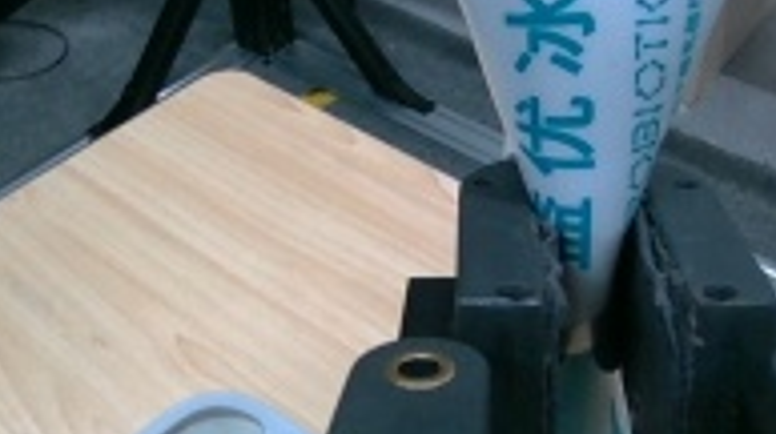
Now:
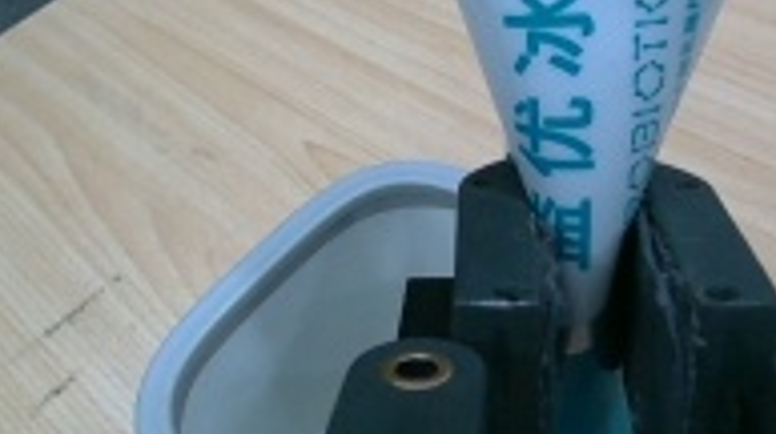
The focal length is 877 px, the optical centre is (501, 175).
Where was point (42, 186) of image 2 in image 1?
out of view
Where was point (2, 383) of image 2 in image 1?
out of view
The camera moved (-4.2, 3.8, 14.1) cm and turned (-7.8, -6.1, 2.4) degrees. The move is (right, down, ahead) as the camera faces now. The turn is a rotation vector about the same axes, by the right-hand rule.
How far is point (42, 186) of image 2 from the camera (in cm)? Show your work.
Same point in image 1: out of view, so can't triangulate
Depth by eye ~ 32.2 cm
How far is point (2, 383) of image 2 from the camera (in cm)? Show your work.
Same point in image 1: out of view, so can't triangulate
Depth by eye ~ 27.0 cm
